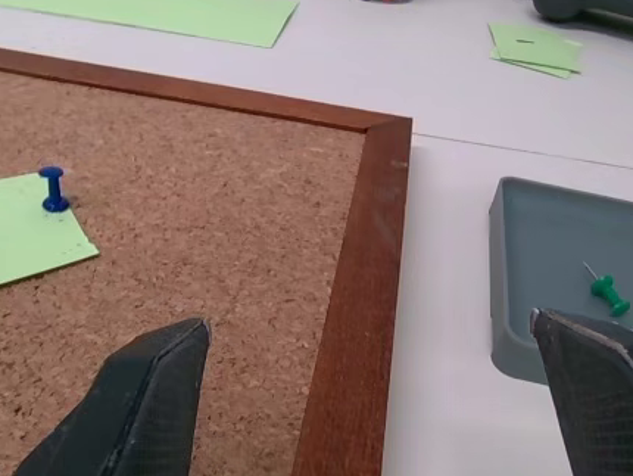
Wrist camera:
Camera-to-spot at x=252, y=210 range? approximately 7.6 inches
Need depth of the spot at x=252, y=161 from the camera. approximately 8.5 inches
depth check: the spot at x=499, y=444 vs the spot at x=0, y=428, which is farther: the spot at x=499, y=444
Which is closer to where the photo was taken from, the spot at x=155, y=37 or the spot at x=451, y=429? the spot at x=451, y=429
